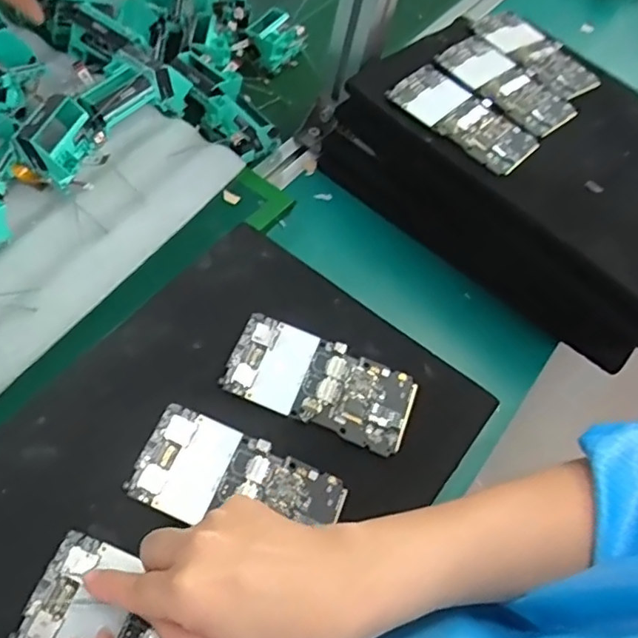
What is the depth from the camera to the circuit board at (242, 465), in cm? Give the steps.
Edges: (146, 443), (335, 521)
True size parallel to the image plane ≈ 13.0 cm
Size in the image = sqrt((335 - 146)^2 + (521 - 443)^2) = 204 px
Focal length ≈ 580 px
Depth = focal length * true size / size in the image = 580 * 13.0 / 204 = 37.0 cm
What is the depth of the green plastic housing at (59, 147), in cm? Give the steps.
Edges: (85, 108), (32, 169)
True size parallel to the image plane ≈ 7.3 cm
Size in the image = sqrt((85 - 32)^2 + (169 - 108)^2) = 81 px
Depth = focal length * true size / size in the image = 580 * 7.3 / 81 = 52.3 cm
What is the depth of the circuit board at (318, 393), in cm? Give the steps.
Edges: (234, 347), (408, 420)
True size parallel to the image plane ≈ 13.7 cm
Size in the image = sqrt((408 - 234)^2 + (420 - 347)^2) = 189 px
Depth = focal length * true size / size in the image = 580 * 13.7 / 189 = 42.0 cm
